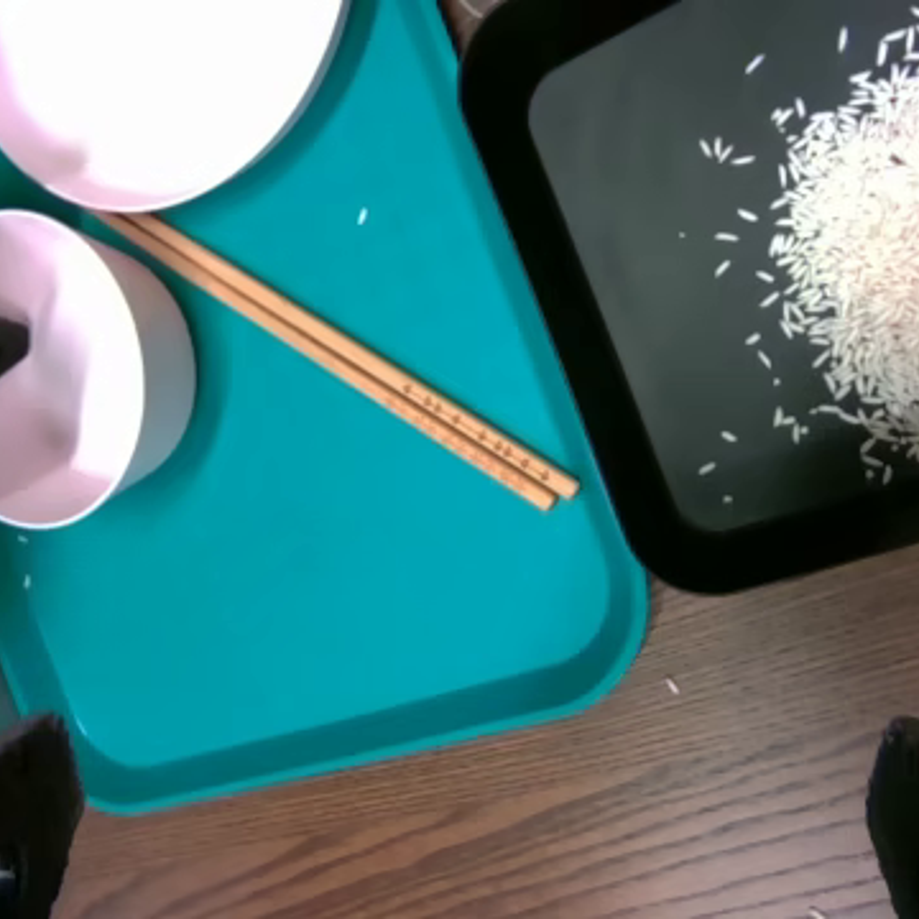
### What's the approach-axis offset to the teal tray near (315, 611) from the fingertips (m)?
0.211 meters.

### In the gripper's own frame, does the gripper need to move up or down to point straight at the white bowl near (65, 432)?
Down.

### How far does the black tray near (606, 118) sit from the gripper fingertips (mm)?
233 millimeters.

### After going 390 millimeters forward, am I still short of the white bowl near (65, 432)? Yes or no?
No.

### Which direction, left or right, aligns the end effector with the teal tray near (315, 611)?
Left.

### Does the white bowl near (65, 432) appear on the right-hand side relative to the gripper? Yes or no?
No.

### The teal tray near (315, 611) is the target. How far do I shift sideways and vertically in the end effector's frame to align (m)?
Left: 0.065 meters and down: 0.128 meters.

